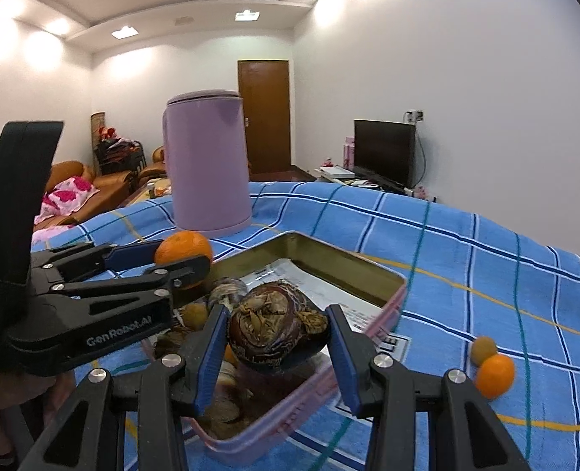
Farther one, pixel 174,164 or pixel 187,265?
Answer:
pixel 174,164
What's the camera depth reading for pixel 352,182, in metres?
Answer:
2.08
I need to know: is pixel 275,45 nearer the camera than pixel 87,166 is? Yes or no?
Answer:
No.
how far apart pixel 87,166 and pixel 364,102
Report lengths in metres.
Answer:
3.62
Quick one: depth of pixel 465,181, in metres?
Answer:
1.25
Is pixel 364,102 in excess of 5 meters from the lens? Yes or no?
Answer:
No.
